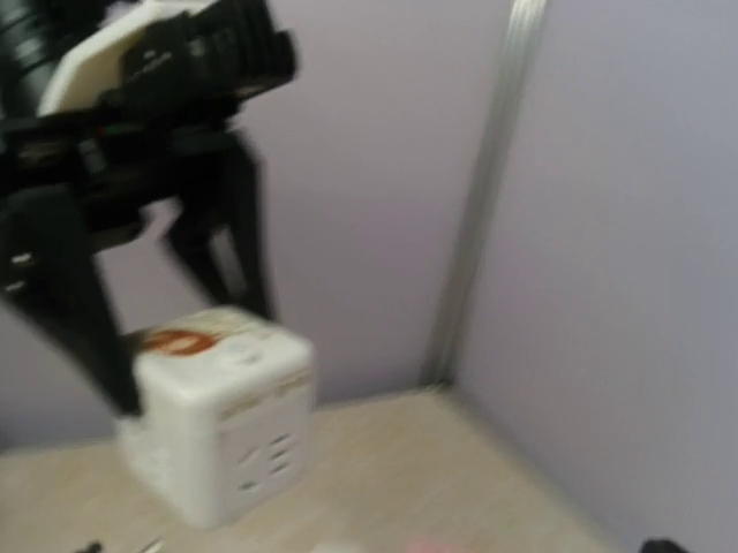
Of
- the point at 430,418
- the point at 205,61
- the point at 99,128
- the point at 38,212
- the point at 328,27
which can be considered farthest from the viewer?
the point at 430,418

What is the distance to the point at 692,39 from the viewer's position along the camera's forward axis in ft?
1.967

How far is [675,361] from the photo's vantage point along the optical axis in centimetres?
64.7

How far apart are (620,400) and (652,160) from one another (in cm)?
30.5

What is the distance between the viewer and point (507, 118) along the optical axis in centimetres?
83.8

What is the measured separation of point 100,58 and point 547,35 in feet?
2.490

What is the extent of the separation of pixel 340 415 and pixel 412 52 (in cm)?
49.5

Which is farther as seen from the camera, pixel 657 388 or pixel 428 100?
pixel 428 100

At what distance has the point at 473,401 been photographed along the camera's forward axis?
913mm

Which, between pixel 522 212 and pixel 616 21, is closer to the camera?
pixel 616 21

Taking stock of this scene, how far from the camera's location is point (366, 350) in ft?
2.929

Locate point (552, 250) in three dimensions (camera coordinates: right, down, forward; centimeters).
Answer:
(26.7, -3.7, 80.5)

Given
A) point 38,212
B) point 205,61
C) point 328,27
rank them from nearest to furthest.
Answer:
point 205,61
point 38,212
point 328,27

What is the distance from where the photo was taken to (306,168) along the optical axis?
71.4 cm

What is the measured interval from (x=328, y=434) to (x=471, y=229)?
37.6cm

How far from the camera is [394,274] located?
860 mm

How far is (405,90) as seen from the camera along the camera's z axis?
2.427 feet

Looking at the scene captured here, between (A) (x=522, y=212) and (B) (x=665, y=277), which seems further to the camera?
(A) (x=522, y=212)

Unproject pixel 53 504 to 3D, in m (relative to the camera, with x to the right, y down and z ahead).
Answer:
(-0.327, 0.240, 0.555)

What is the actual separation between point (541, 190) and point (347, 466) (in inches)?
18.26

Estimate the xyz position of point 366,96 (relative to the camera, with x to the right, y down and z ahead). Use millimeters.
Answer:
(4, -225, 713)

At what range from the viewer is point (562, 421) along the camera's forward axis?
2.630 feet

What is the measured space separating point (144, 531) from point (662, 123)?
737mm
